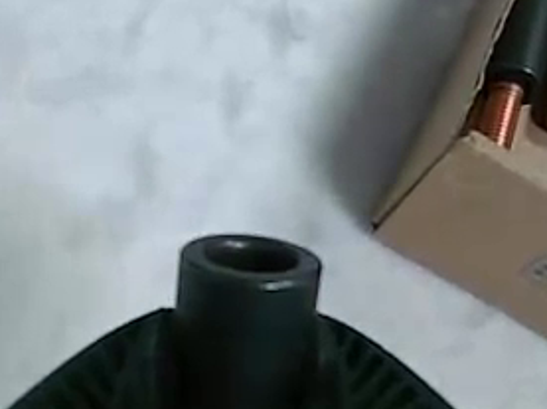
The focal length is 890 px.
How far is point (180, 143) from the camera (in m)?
0.234
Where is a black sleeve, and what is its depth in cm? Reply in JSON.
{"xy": [237, 374], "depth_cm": 12.2}
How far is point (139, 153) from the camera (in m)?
0.231
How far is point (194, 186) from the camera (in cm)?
23.0
